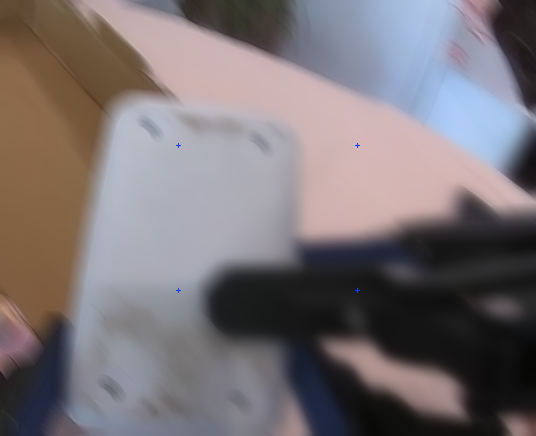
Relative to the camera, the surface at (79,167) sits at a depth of 228 mm.
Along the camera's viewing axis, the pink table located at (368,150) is 398 mm out.
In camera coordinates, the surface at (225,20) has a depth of 1258 mm.
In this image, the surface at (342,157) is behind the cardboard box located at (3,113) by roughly 161 mm.
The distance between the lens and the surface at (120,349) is 90 mm.
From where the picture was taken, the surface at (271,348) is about 101 mm away.
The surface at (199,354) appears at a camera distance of 95 mm.
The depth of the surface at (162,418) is 89 mm.
